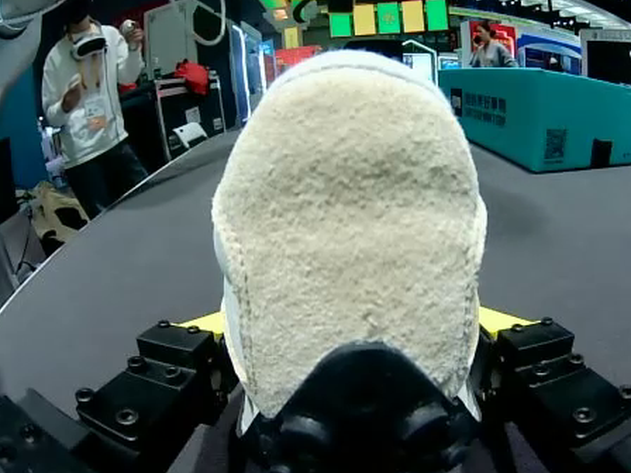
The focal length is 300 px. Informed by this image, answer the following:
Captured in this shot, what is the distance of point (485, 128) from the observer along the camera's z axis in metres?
0.414

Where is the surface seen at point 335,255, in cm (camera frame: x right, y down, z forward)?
(0.4, 0.4, 6.2)

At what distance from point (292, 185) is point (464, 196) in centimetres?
3.9

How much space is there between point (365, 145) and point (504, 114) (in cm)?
42.2

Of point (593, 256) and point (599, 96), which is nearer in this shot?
point (593, 256)

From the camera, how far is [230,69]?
492.4 centimetres

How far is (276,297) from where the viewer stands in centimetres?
6.5

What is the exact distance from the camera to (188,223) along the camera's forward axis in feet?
0.991

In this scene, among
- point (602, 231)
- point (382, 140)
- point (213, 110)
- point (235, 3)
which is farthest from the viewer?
point (235, 3)

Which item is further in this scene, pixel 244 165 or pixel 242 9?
pixel 242 9

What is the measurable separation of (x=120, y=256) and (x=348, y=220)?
0.912ft

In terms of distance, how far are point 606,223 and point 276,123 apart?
307mm

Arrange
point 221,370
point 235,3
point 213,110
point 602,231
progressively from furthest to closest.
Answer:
1. point 235,3
2. point 213,110
3. point 602,231
4. point 221,370

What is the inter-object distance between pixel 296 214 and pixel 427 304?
0.035 metres

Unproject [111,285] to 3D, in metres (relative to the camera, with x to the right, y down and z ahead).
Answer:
(-0.175, 0.046, 0.210)

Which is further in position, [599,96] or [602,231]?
[599,96]

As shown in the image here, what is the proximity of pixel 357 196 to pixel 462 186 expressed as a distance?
2.5 cm

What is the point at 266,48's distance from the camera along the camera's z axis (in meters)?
5.731

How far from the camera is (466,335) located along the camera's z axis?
0.208 feet

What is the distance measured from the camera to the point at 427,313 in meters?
0.062

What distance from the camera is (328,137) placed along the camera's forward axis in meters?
0.059

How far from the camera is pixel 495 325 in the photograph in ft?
0.263

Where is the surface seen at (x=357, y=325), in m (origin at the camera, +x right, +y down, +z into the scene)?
(0.008, 0.019, 0.061)
